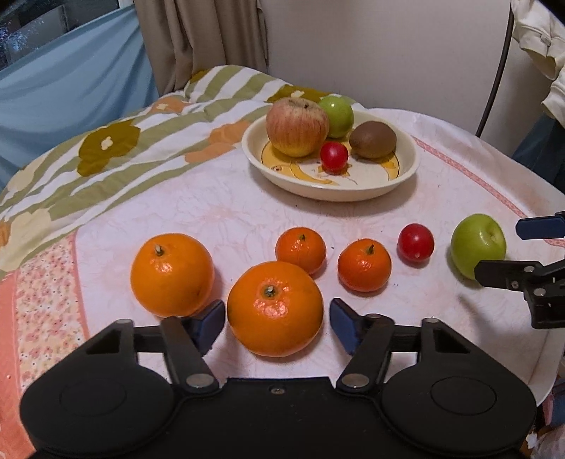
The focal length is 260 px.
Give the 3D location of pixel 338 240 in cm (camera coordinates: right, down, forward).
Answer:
(5.1, -0.4, 21.7)

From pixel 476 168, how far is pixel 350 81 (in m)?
0.896

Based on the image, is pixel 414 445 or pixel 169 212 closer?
pixel 414 445

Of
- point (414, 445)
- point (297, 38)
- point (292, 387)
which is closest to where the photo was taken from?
point (414, 445)

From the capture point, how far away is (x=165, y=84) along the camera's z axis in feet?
3.373

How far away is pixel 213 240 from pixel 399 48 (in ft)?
3.198

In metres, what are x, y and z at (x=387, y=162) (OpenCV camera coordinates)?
(0.128, -0.097, 0.280)

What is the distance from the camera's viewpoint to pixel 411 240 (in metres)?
0.187

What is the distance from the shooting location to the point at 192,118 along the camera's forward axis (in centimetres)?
72.9

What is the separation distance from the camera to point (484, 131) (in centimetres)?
60.1

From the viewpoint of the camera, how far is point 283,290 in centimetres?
14.3

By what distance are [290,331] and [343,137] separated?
273mm

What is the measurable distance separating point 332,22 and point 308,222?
1.095 m

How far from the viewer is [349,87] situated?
0.974 metres

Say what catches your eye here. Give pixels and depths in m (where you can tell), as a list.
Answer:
- dark window (53, 21)
- plain white wall (371, 53): 0.778 m

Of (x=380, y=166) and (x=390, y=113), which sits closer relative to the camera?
(x=380, y=166)

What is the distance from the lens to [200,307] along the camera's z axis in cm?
17.2

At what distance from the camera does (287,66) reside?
1.155 metres
